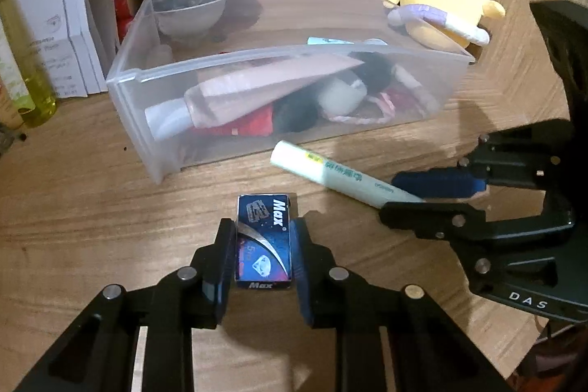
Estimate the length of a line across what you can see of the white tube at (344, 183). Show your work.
Physical size ≈ 1.5 cm
Endpoints: (341, 192), (351, 168)
Apparent size = √((351 - 341)² + (192 - 168)²) = 26 px
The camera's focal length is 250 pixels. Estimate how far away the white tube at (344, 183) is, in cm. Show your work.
Distance from the camera = focal length × physical size / apparent size = 250 × 1.5 / 26 = 14.4 cm
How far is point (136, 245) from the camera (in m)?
0.123
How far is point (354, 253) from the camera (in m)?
0.124
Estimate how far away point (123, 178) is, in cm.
15.1
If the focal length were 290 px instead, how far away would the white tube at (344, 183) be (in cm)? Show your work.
Distance from the camera = focal length × physical size / apparent size = 290 × 1.5 / 26 = 16.7 cm
